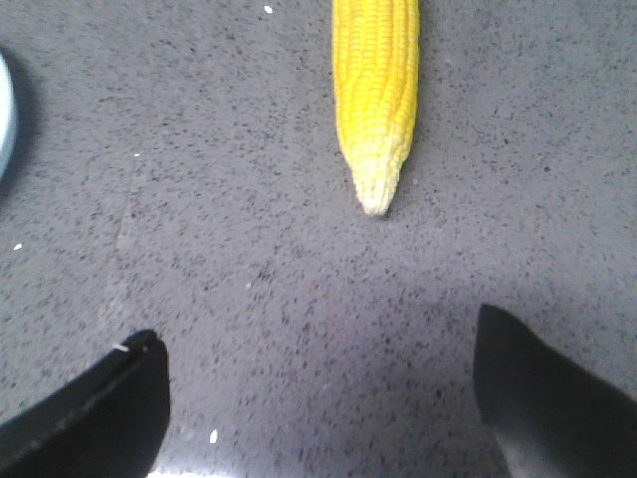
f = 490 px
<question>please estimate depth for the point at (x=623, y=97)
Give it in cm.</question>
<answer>29.5</answer>
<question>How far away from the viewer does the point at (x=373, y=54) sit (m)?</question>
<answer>0.258</answer>
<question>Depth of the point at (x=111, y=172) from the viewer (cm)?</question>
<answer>28.8</answer>
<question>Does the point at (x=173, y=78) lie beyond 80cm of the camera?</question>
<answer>No</answer>
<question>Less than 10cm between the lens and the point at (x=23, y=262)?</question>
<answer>No</answer>
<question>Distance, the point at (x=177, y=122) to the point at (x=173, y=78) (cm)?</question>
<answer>3.4</answer>
